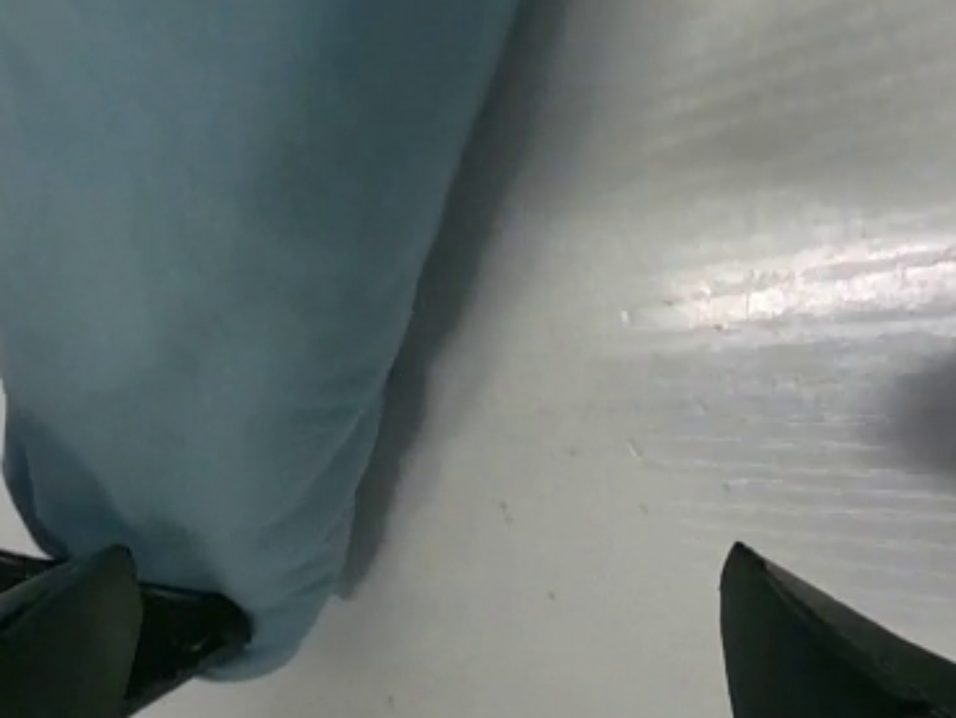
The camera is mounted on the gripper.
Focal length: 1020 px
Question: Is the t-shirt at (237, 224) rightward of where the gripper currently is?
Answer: No.

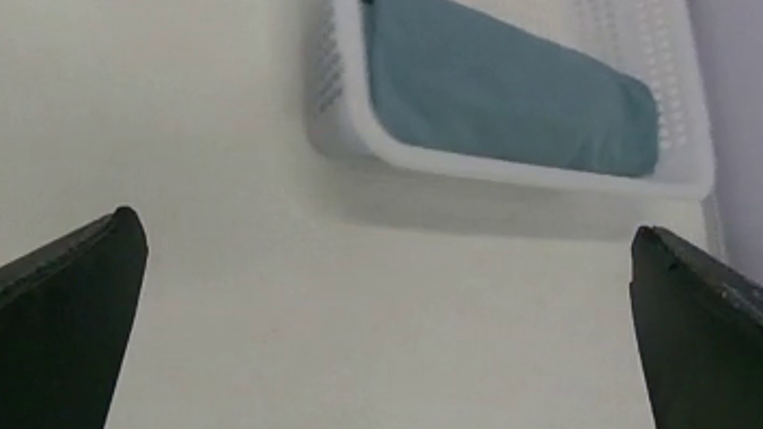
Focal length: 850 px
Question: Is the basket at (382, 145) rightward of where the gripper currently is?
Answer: No.

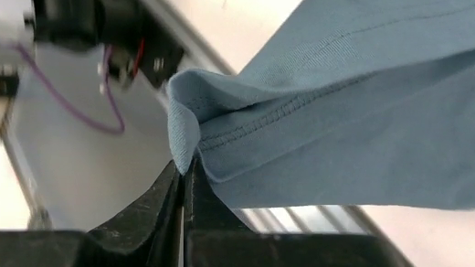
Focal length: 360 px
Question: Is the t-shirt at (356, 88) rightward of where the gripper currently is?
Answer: Yes.

